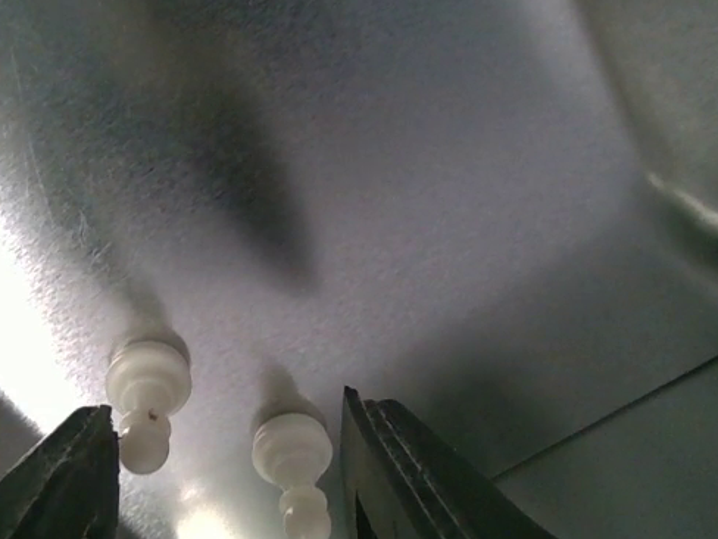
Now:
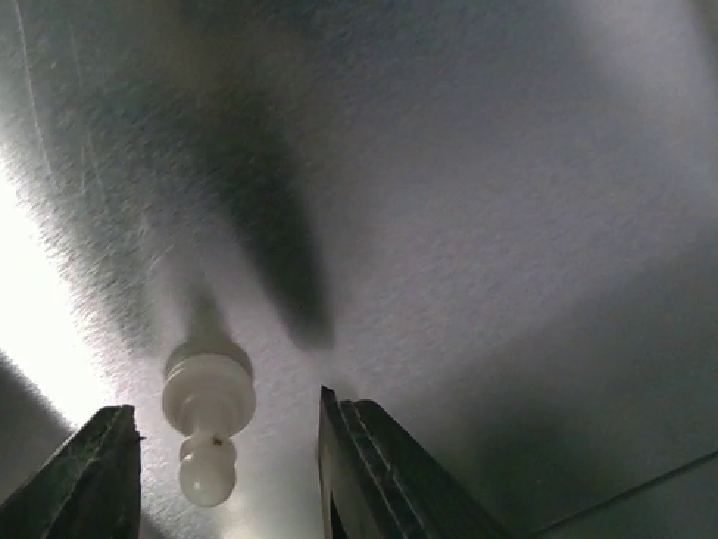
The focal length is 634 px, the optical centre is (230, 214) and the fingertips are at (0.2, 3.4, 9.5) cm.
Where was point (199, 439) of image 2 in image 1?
[136, 415]
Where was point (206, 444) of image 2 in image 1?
[142, 418]
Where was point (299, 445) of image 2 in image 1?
[234, 421]
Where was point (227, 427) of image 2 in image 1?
[164, 406]
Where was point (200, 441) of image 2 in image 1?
[137, 416]
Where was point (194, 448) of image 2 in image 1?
[131, 423]
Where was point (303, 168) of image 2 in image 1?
[229, 168]
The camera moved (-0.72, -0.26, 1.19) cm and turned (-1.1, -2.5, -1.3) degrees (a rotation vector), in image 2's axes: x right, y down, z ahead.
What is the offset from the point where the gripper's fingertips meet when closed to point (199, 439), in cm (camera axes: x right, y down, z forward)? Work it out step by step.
In image 1: (136, 415)
Lens distortion: small
Corrected for the turn = (136, 415) rotated by (1.1, 2.5, 1.3) degrees = (160, 399)
Parallax in y = 399 - 439 = -40 px
Pixels from centre = 399 - 214 = 185 px
Depth = (focal length × move down - pixels from centre × move ahead) / parallax = (634 × (-0.26) - 185 × 1.19) / (-40) = (-164.84 - 220.15) / (-40) = -384.99 / (-40) = 9.6 cm
Right of the camera = (x - centre x) × depth / focal length = (199 - 230) × 9.6 / 634 = -0.5 cm
Down from the camera = (y - centre y) × depth / focal length = (439 - 214) × 9.6 / 634 = 3.4 cm
From the fingertips = (right, down, depth) - fingertips = (-0.5, 3.4, 9.6) - (0.2, 3.4, 9.5) = (-0.7, 0.0, 0.1) cm
Would the fingertips close on that exact spot? yes
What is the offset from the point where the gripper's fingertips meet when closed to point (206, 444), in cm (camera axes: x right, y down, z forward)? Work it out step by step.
In image 1: (142, 418)
Lens distortion: small
Corrected for the turn = (142, 418) rotated by (1.1, 2.5, 1.3) degrees = (166, 402)
Parallax in y = 402 - 444 = -42 px
Pixels from centre = 402 - 214 = 188 px
Depth = (focal length × move down - pixels from centre × move ahead) / parallax = (634 × (-0.26) - 188 × 1.19) / (-42) = (-164.84 - 223.72) / (-42) = -388.56 / (-42) = 9.3 cm
Right of the camera = (x - centre x) × depth / focal length = (206 - 230) × 9.3 / 634 = -0.4 cm
Down from the camera = (y - centre y) × depth / focal length = (444 - 214) × 9.3 / 634 = 3.4 cm
From the fingertips = (right, down, depth) - fingertips = (-0.4, 3.4, 9.3) - (0.2, 3.4, 9.5) = (-0.6, 0.0, -0.2) cm
Would the fingertips close on that exact spot? yes
